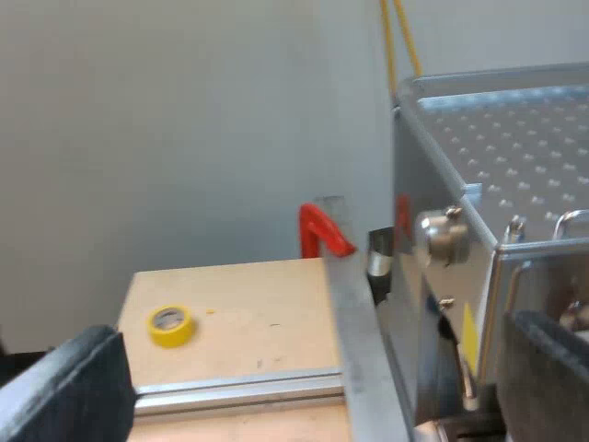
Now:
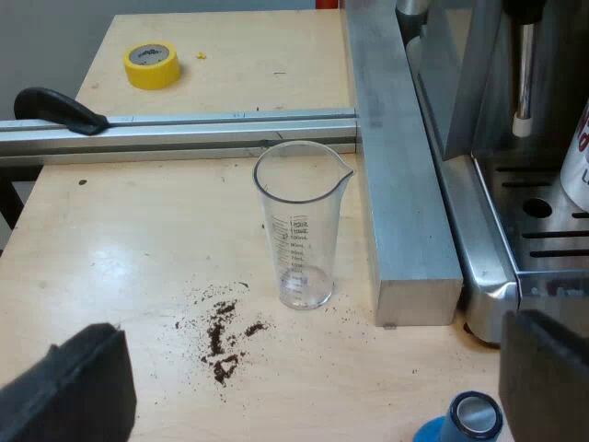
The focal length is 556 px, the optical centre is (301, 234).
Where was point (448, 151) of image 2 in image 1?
[417, 418]
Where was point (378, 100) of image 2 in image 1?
[358, 365]
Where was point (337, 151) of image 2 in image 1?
[328, 405]
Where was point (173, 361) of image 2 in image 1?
out of view
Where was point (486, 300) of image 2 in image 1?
out of view
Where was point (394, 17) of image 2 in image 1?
[365, 280]
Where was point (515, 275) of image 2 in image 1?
out of view
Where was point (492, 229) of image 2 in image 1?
out of view
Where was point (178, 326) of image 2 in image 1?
out of view
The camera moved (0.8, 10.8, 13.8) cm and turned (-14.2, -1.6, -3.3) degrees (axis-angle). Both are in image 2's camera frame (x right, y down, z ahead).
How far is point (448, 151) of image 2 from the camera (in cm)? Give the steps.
Match in image 1: (417, 418)
Lens distortion: small
With the camera's turn undone = (417, 418) rotated by (14.2, 1.6, 3.3) degrees = (421, 281)
Parallax in y = 281 - 151 = 130 px
Pixels from centre = 281 - 234 = 47 px
Depth = (focal length × move down - pixels from centre × move ahead) / parallax = (556 × 10.8 - 47 × 13.8) / 130 = (6004.8 - 648.6) / 130 = 5356.2 / 130 = 41.2 cm
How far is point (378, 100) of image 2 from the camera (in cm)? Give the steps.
Match in image 1: (358, 365)
Lens distortion: small
With the camera's turn undone = (358, 365) rotated by (14.2, 1.6, 3.3) degrees = (368, 229)
Parallax in y = 229 - 100 = 129 px
Pixels from centre = 229 - 234 = -5 px
Depth = (focal length × move down - pixels from centre × move ahead) / parallax = (556 × 10.8 - (-5) × 13.8) / 129 = (6004.8 - (-69)) / 129 = 6073.8 / 129 = 47.1 cm
